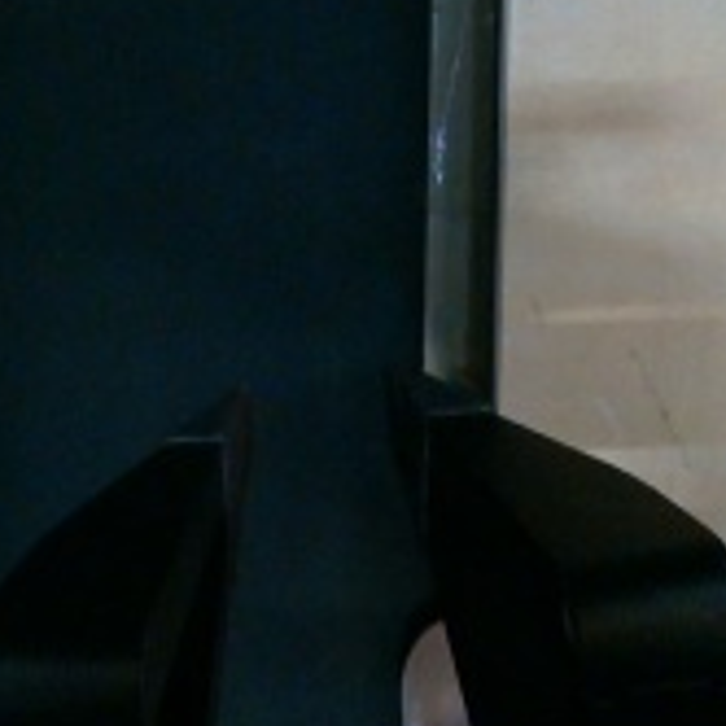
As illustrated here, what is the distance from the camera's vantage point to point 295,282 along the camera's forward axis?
0.23 meters

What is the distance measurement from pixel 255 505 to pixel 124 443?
48 millimetres

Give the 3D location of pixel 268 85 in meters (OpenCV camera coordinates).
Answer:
(-0.032, -0.070, 0.226)

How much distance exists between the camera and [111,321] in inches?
8.99

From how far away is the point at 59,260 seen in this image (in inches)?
8.88

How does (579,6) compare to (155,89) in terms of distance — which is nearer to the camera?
(579,6)

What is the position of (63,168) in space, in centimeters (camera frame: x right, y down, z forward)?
(-10.2, -5.0, 22.3)

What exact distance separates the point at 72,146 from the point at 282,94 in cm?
7.3

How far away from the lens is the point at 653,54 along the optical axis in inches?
5.11

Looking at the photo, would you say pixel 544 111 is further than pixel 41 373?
No

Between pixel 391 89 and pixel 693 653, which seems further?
pixel 391 89

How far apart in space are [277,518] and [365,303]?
0.206ft

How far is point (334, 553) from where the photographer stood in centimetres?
23.9

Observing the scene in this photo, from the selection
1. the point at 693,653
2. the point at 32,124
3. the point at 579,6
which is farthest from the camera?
the point at 32,124

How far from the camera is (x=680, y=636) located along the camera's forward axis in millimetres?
77

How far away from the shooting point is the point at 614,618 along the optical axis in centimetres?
7.6

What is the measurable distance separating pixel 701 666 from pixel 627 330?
64 millimetres

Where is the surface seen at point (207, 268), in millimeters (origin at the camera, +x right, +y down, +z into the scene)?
(-53, -24, 229)

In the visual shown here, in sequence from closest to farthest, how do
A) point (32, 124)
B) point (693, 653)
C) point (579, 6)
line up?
1. point (693, 653)
2. point (579, 6)
3. point (32, 124)

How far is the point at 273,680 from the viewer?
24.1 centimetres

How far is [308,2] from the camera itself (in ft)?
0.74

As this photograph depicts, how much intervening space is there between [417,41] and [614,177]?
0.378ft
